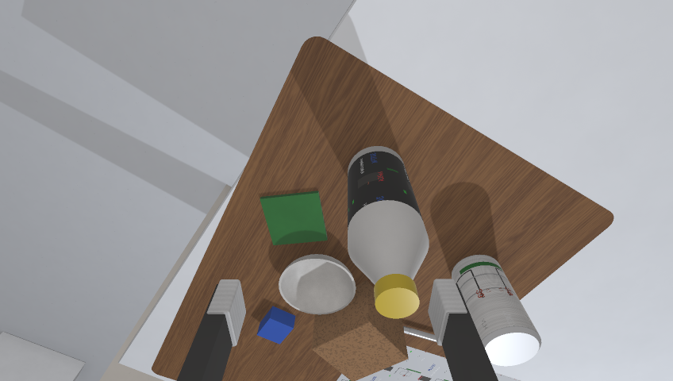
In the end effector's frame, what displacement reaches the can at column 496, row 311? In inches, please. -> The can at column 496, row 311 is 7.0 in right, 7.1 in down and 5.7 in forward.
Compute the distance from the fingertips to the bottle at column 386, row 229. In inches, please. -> The gap is 4.2 in.
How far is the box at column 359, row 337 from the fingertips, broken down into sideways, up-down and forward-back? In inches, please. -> 1.2 in right, 10.4 in down and 6.8 in forward from the fingertips.
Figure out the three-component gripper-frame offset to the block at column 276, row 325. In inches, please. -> Estimate: 3.6 in left, 12.0 in down and 8.9 in forward.
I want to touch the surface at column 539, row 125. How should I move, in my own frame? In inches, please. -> Estimate: 8.7 in right, 0.0 in up and 9.4 in forward.
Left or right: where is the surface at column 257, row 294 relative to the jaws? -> The answer is left.
